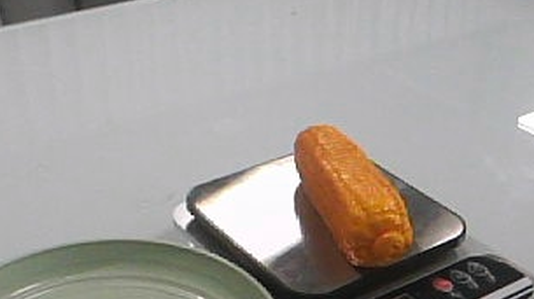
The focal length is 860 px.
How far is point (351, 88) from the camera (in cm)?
78.8
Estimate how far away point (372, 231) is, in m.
0.466
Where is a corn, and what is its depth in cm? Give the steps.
Position in the image: (361, 207)
Edges: (320, 213), (384, 174)
Size in the image = √((384 - 320)² + (213 - 174)²) = 75 px
Physical size ≈ 4.3 cm
Distance = focal length × physical size / size in the image = 860 × 4.3 / 75 = 49.3 cm
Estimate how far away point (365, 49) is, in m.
0.863
